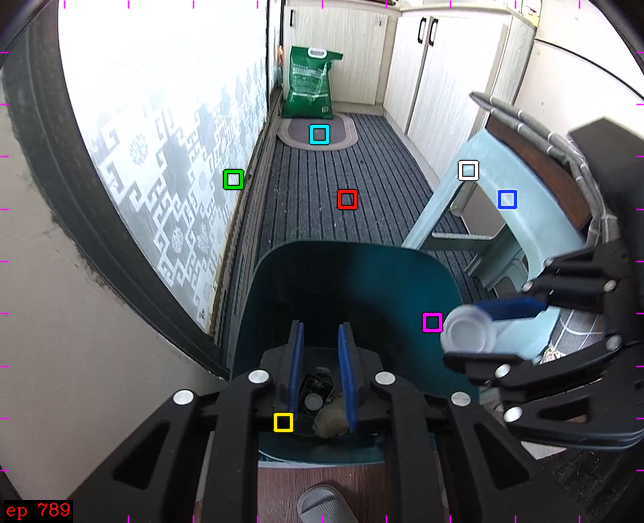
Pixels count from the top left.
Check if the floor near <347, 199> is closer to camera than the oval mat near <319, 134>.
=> yes
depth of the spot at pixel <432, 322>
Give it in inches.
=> roughly 11.5 inches
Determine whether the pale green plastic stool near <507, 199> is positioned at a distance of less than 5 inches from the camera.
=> no
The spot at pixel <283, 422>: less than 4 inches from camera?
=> yes
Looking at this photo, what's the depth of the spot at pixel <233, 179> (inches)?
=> roughly 18.8 inches
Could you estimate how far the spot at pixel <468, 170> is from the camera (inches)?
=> roughly 10.2 inches
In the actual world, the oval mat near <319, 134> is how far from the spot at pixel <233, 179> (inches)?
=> roughly 29.1 inches
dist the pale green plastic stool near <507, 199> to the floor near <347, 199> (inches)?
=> roughly 23.4 inches
